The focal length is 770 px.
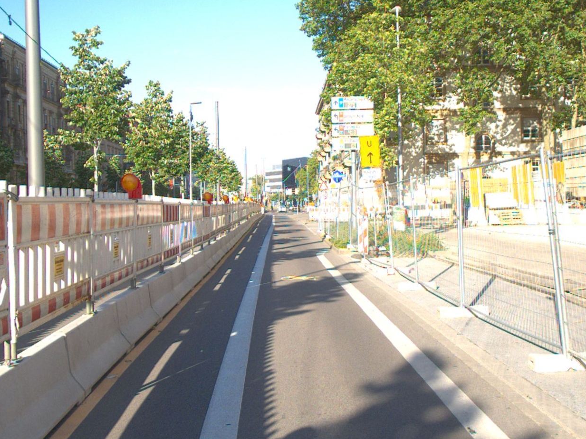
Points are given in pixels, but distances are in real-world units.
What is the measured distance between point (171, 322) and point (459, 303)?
413 centimetres

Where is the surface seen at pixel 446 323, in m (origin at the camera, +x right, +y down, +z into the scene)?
(2.07, 1.34, 10.35)

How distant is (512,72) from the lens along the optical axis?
54615 mm

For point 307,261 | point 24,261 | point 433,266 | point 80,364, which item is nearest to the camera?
point 24,261

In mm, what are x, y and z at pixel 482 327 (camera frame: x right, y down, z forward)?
(2451, 1334, 9967)

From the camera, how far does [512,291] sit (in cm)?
1359

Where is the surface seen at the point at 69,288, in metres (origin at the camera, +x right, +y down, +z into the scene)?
(-1.83, 0.54, 6.28)

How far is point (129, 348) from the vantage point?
792cm

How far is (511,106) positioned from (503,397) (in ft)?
181

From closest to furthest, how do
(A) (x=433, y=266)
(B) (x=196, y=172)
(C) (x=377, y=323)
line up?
(C) (x=377, y=323) → (A) (x=433, y=266) → (B) (x=196, y=172)

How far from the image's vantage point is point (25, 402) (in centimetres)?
482

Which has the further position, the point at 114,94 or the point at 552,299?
the point at 114,94

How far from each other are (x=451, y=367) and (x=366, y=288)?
296 inches

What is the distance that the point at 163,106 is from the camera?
30.0 meters

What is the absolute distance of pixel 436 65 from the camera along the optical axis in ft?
180

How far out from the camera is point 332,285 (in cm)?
1564

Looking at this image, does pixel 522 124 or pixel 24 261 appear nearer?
pixel 24 261

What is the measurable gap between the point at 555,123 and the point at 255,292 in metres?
44.5

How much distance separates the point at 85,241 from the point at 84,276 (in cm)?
29

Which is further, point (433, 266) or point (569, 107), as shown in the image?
point (569, 107)

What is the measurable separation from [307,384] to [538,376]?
217cm

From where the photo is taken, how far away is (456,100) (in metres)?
58.8

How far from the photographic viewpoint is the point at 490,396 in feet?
21.4
